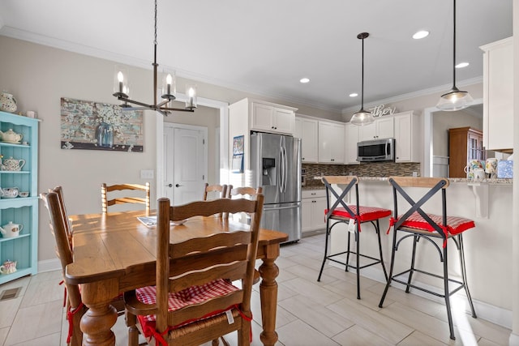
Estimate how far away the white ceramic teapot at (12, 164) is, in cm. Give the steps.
Edge pixels: (0, 163), (25, 164)
True size ≈ 25.6 cm
Size in the image = √((25 − 0)² + (164 − 163)²) = 25 px
Focal length ≈ 260 px
Depth = focal length × true size ÷ size in the image = 260 × 25.6 ÷ 25 = 266.2 cm
